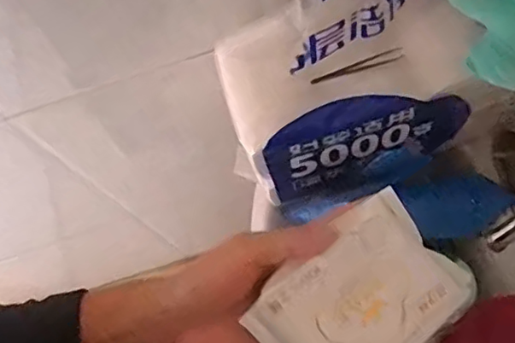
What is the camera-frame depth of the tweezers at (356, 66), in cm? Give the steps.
Edge pixels: (310, 82), (402, 52)
Real span parallel to the image plane ≈ 9.1 cm
Span in the image = √((402 - 310)² + (82 - 52)²) = 97 px
Focal length ≈ 590 px
Depth = focal length · real span / span in the image = 590 · 9.1 / 97 = 55.4 cm
